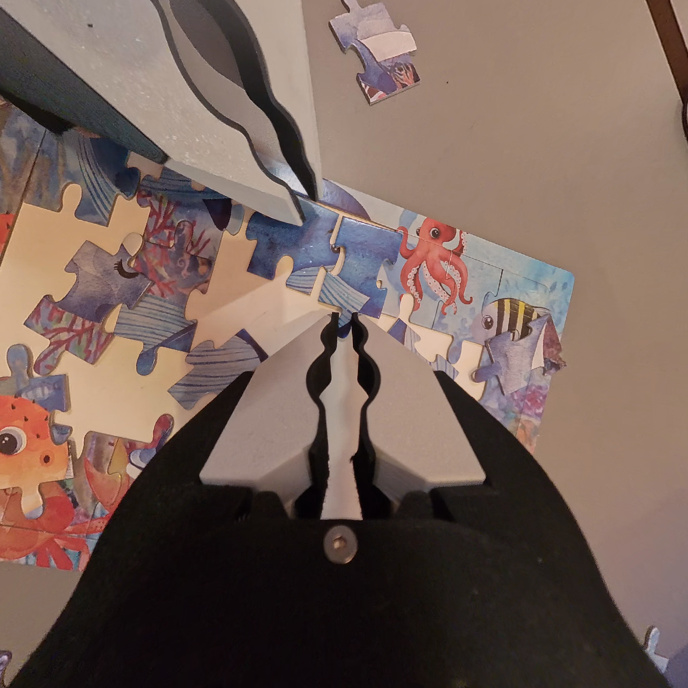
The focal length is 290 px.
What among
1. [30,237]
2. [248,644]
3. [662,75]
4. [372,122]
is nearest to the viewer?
[248,644]

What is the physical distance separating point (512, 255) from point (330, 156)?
0.120 meters

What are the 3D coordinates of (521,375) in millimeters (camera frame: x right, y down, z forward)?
(106, 19, 173)

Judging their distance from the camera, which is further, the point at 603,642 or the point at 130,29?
the point at 130,29

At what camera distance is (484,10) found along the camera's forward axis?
171 mm

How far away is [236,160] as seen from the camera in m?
0.098

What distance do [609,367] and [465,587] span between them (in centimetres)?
20.6

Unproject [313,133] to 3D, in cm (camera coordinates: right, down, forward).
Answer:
(-1.2, -8.1, 11.2)

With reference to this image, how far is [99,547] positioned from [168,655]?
0.025m

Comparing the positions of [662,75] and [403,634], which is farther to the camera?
[662,75]

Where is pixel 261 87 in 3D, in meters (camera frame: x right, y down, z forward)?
(-0.027, -0.083, 0.094)

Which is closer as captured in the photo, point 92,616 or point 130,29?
point 92,616

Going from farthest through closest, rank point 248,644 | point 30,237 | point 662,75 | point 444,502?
point 662,75 > point 30,237 > point 444,502 > point 248,644

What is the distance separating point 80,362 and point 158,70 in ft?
0.408

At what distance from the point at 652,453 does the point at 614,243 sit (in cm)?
13.9

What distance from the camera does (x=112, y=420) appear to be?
13.7 centimetres

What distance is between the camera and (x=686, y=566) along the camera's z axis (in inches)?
7.59

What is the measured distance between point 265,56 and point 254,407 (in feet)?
0.345

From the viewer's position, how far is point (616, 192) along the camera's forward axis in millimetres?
186

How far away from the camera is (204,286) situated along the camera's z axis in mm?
145

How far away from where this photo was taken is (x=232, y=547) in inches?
1.92

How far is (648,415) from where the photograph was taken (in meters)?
0.189

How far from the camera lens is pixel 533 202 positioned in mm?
176
